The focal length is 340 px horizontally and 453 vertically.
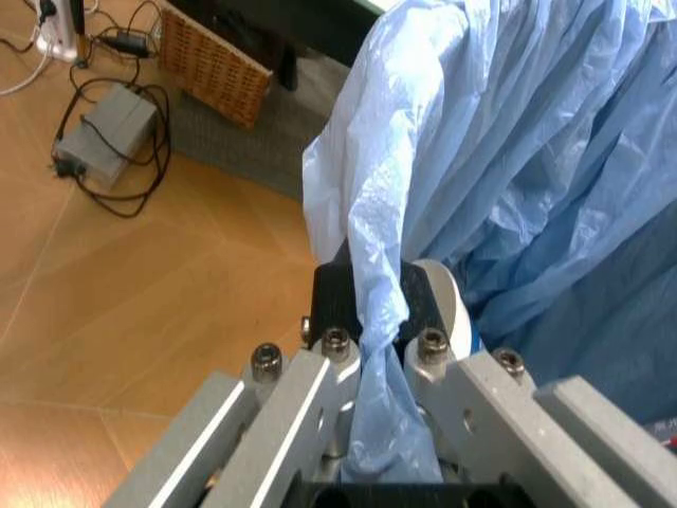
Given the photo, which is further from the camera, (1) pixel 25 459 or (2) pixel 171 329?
(2) pixel 171 329

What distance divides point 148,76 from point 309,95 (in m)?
0.540

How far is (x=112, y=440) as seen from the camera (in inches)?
26.79

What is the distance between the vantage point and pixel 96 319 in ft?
2.498

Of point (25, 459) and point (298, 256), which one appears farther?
point (298, 256)

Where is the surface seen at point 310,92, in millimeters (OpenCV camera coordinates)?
(-97, -457, 1269)

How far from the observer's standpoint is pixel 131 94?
3.315ft

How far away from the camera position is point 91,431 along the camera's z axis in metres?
0.673

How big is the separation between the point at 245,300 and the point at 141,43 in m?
0.790

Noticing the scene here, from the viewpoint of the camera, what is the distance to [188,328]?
83.2 cm

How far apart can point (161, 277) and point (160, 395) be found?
227mm

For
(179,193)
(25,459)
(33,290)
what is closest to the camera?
(25,459)

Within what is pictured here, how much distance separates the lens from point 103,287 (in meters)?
0.795

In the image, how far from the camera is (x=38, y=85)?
3.125 ft

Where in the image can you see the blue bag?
(508, 159)

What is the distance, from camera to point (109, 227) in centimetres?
86.1

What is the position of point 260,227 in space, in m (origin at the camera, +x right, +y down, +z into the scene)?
(-0.233, -0.068, 1.051)

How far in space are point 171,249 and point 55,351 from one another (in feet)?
0.973
